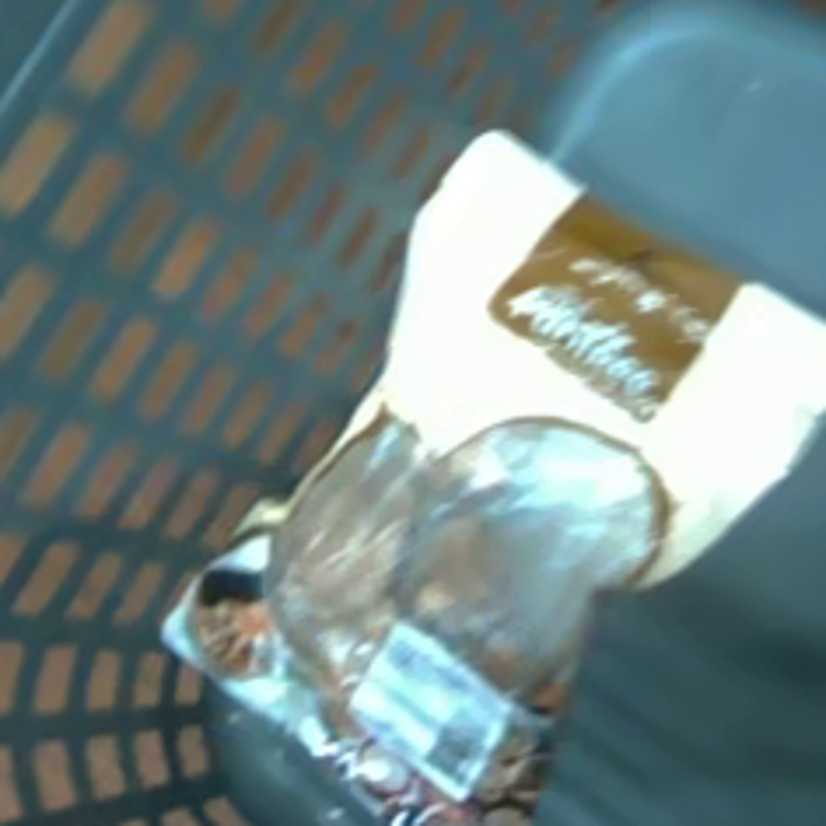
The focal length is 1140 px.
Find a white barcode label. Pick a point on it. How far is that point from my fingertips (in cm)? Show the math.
Where the fingertips would meet: at (419, 654), depth ≈ 9.5 cm
White barcode label: at (432, 708), depth ≈ 38.3 cm
Forward = object depth − fingertip depth = 38.3 − 9.5 = 28.8 cm
Right of the fingertips ≈ 0.1 cm
Down from the fingertips ≈ 12.0 cm
Straight-line distance = √(forward² + right² + down²) = √(28.8² + 0.1² + 12.0²) = 31.2 cm
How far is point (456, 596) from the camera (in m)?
0.391
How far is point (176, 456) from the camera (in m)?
0.372
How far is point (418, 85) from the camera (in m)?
0.379
